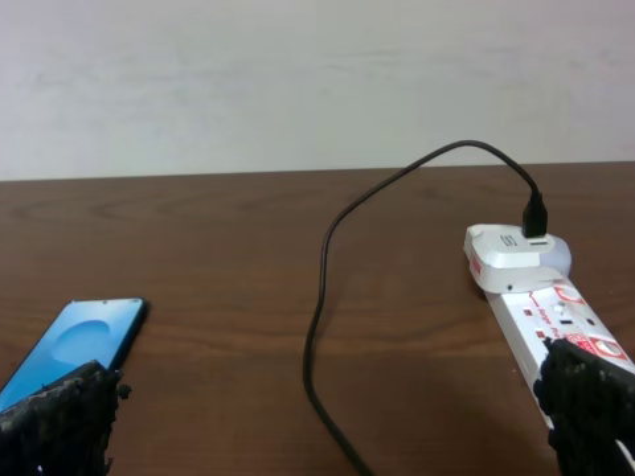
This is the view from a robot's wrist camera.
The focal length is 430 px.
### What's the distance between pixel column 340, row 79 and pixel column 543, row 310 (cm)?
36.7 cm

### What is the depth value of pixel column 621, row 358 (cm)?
27.5 cm

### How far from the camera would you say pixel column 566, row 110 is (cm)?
55.0 cm

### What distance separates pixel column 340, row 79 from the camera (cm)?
54.2 cm

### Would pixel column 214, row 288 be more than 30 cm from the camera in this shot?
Yep

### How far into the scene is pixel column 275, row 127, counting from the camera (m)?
0.578 m

